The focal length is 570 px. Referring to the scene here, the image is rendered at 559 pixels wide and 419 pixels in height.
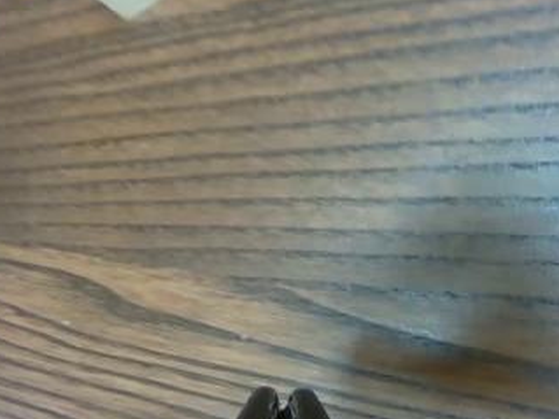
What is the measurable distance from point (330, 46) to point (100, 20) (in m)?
0.077

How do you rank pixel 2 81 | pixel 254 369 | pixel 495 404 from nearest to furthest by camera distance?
pixel 495 404 < pixel 254 369 < pixel 2 81

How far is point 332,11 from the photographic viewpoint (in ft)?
0.503

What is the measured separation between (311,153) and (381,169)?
19mm

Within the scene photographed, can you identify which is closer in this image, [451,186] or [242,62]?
[451,186]

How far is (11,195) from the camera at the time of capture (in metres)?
0.184

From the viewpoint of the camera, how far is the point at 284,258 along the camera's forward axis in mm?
149

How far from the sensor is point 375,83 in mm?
147

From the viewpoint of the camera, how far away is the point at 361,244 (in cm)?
14.3

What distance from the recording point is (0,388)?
176mm

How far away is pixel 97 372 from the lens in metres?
0.165

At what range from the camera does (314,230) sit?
14.8cm

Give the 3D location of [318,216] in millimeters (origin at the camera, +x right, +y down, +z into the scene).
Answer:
(10, 2, 148)

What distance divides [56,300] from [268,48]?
0.098 m

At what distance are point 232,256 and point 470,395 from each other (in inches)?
2.70

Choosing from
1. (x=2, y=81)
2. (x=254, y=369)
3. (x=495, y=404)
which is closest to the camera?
(x=495, y=404)

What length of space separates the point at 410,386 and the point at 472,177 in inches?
2.04

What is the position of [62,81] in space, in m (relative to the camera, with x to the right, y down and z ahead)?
(-0.070, -0.041, 0.182)

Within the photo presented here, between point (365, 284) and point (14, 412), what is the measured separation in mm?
116

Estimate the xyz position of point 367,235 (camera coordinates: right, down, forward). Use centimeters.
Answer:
(2.2, 0.7, 14.3)

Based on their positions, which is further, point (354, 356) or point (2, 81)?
point (2, 81)

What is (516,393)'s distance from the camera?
12.7 cm

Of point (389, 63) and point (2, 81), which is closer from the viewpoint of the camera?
point (389, 63)
